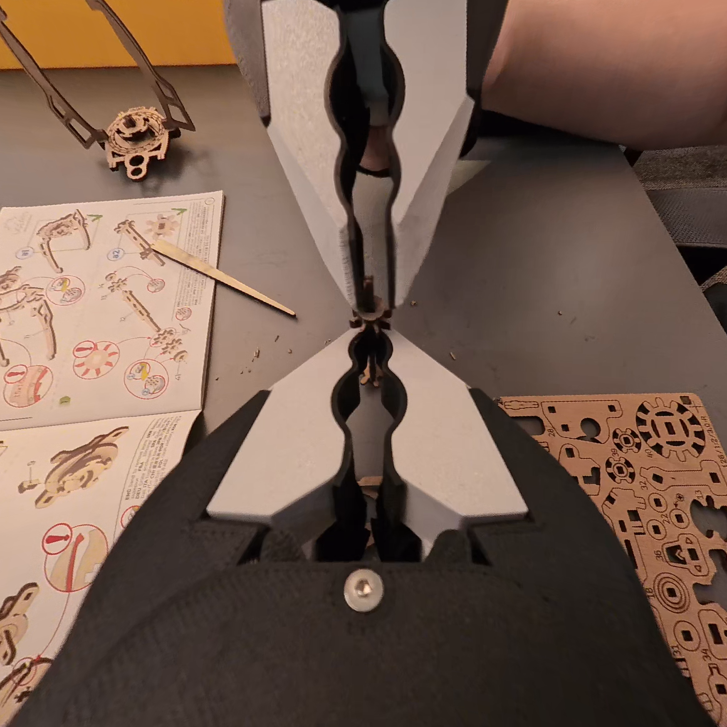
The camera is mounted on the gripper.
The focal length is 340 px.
[request] Tell me if pixel 482,588 is nearer to the camera than 3cm. Reply YES or NO.
[reply] NO
[request] Estimate, in the real 3D scene, the distance from pixel 34,189 to pixel 498,326.
[reply] Just about 32.1cm.
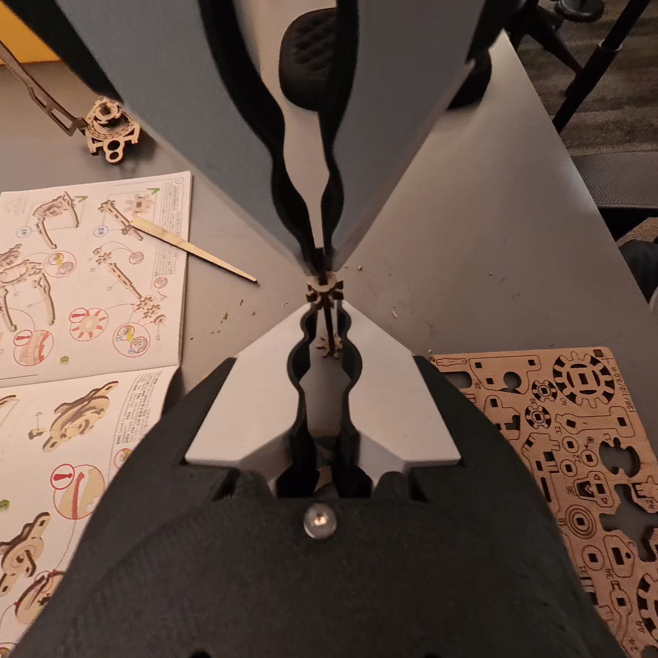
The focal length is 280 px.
[request] Tell me if pixel 138,376 is nearer to the camera than 7cm. Reply YES or NO.
[reply] NO
[request] Estimate, in the real 3D scene, the distance from pixel 19,356 to pixel 405,447.
[reply] Just about 22.2cm.
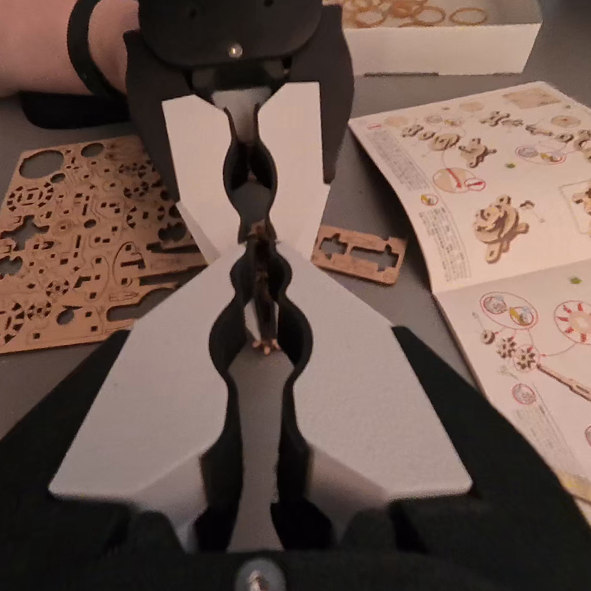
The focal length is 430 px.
[request] Tell me if pixel 6,132 is nearer to the camera than 22cm. Reply YES or NO.
[reply] NO
[request] Estimate, in the real 3D scene, the distance from pixel 6,132 to pixel 583,330.
[reply] Just about 39.4cm.
